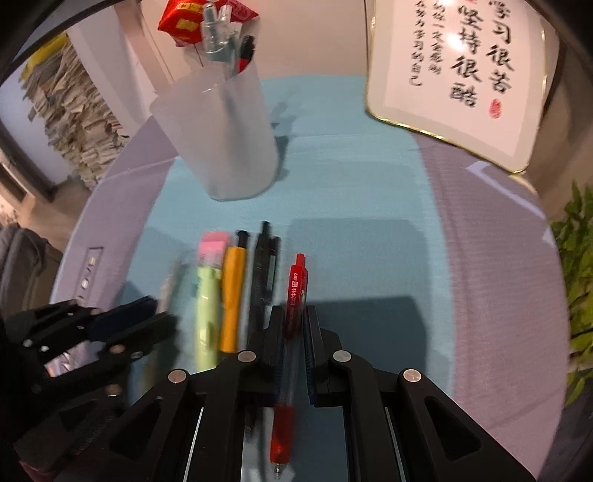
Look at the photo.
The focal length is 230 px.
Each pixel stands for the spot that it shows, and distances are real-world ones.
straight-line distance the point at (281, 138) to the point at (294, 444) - 24 cm
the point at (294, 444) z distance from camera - 9 cm
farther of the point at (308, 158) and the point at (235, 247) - the point at (308, 158)
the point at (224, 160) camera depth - 14 cm
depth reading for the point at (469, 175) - 15 cm
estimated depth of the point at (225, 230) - 16 cm
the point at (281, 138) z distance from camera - 20 cm
